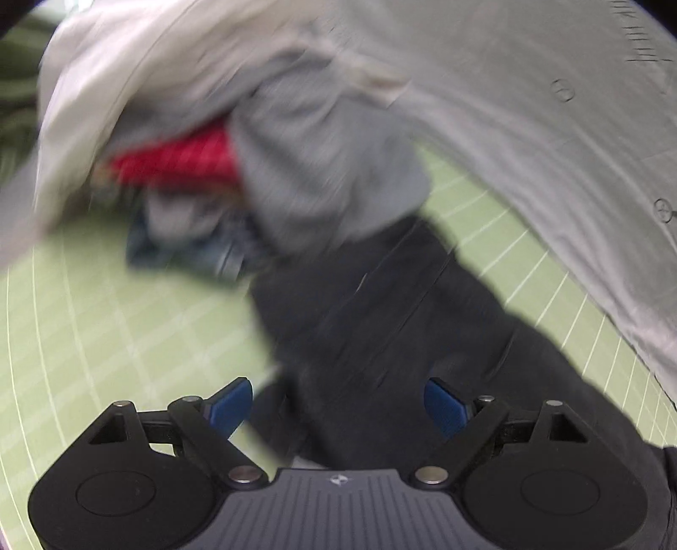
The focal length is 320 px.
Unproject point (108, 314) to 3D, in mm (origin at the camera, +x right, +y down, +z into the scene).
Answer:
(-193, 4, 217)

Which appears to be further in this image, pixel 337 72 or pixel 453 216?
pixel 453 216

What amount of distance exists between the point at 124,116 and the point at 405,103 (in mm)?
419

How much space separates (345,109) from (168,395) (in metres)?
0.295

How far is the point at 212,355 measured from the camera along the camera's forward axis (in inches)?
8.47

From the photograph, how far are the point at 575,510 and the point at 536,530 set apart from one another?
1.1 centimetres

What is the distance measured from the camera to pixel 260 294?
0.716ft

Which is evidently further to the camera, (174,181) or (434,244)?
(434,244)

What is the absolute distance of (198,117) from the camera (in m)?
0.180

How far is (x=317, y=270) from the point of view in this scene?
235 mm

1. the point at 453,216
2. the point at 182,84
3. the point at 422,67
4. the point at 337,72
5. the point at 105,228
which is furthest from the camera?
the point at 422,67

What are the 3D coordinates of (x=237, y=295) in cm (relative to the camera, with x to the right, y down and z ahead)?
(-7.9, -1.1, 24.4)

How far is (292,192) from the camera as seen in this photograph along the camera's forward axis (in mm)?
203

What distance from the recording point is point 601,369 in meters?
0.256

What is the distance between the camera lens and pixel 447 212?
33.9cm

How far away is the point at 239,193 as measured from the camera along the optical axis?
0.722 ft

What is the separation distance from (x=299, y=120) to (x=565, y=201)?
1.165 ft

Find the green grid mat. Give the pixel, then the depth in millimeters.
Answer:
[105, 322], 213 millimeters

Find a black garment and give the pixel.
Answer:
[381, 305]
